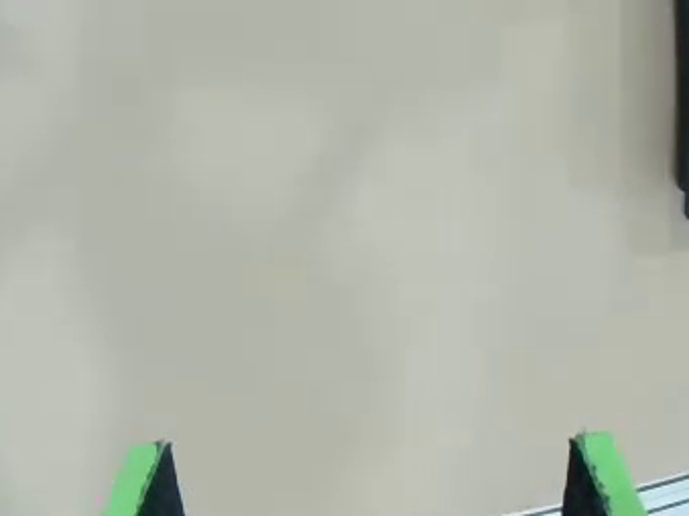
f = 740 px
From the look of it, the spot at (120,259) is 0.36 meters from the camera.
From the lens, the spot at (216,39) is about 0.33 meters away.
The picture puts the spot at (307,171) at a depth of 0.36 meters.
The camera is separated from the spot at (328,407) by 0.40 meters.
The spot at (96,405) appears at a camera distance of 0.38 meters.
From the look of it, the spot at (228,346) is 0.38 meters from the camera.
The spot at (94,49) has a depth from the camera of 0.33 meters.
